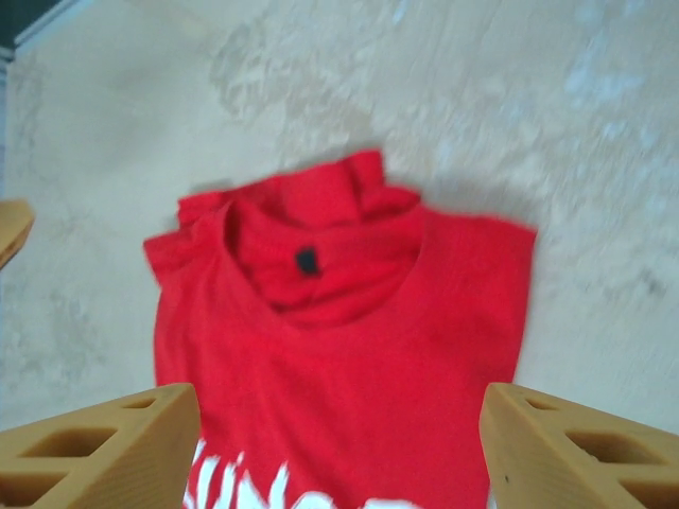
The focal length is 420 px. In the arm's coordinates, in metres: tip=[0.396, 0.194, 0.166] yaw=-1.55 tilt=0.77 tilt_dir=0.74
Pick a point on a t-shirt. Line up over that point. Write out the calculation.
T-shirt: pixel (350, 350)
Spot straight below the gripper: (490, 338)
Gap right in the picture: about -0.079 m
Gap up in the picture: about -0.011 m
Picture right, in the arm's axes = (cos(yaw), sin(yaw)) = (cos(-1.55), sin(-1.55)) = (0.021, -1.000)
Picture up, in the arm's axes = (-sin(yaw), cos(yaw)) = (1.000, 0.021)
Move = gap right * picture right + gap up * picture up = -0.079 * (0.021, -1.000) + (-0.011) * (1.000, 0.021) = (-0.013, 0.079) m
New position = tip + move = (0.396, 0.194) + (-0.013, 0.079) = (0.383, 0.273) m
Distance to move = sqrt((-0.013)^2 + 0.079^2) = 0.080 m
Lined up already (within 0.02 m)? 0.080 >= 0.02, so no
